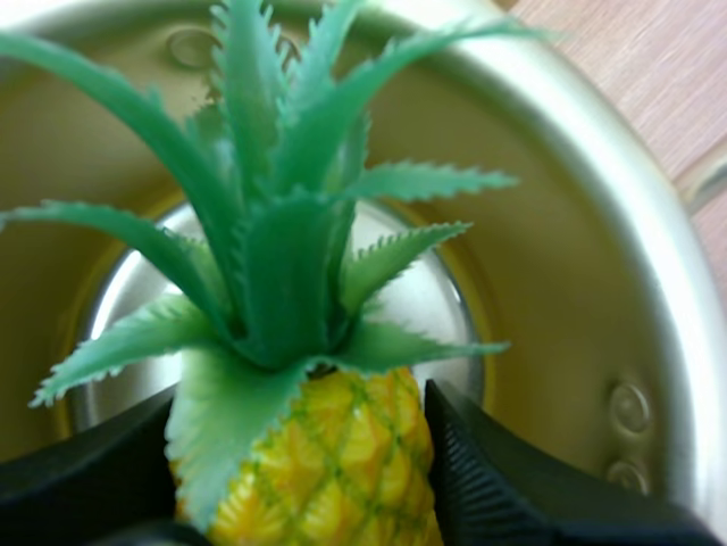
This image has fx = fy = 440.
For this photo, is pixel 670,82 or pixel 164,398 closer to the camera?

pixel 164,398

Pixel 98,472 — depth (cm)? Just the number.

7.3

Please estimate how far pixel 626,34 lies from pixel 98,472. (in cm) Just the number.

19.6

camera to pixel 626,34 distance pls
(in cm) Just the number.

15.2

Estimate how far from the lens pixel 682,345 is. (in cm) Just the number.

7.1

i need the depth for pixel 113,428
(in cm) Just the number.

8.4

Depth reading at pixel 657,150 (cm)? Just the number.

15.2

